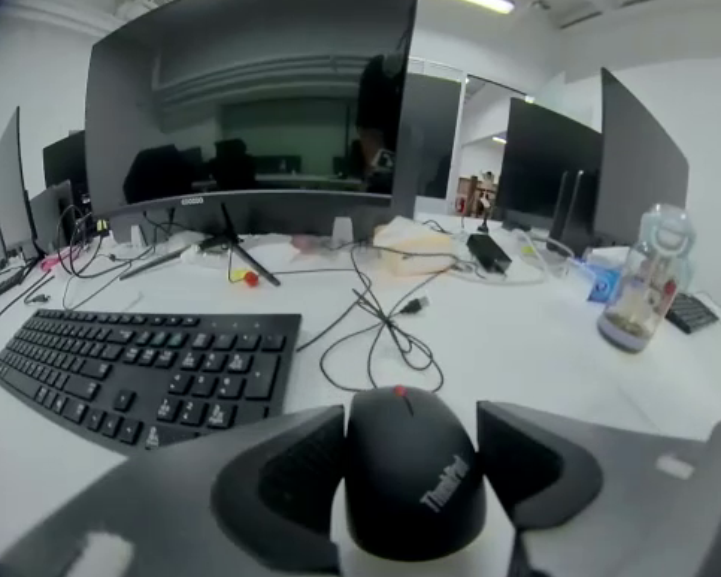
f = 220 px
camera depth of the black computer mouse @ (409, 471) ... 0.08 m
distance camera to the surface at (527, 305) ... 0.27 m
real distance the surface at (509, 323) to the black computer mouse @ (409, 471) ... 0.23 m
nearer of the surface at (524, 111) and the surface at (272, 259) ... The surface at (272, 259)
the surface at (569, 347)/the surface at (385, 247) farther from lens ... The surface at (385, 247)
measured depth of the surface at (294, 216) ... 0.47 m
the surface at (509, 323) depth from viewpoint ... 0.24 m
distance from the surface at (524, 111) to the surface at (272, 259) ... 0.81 m
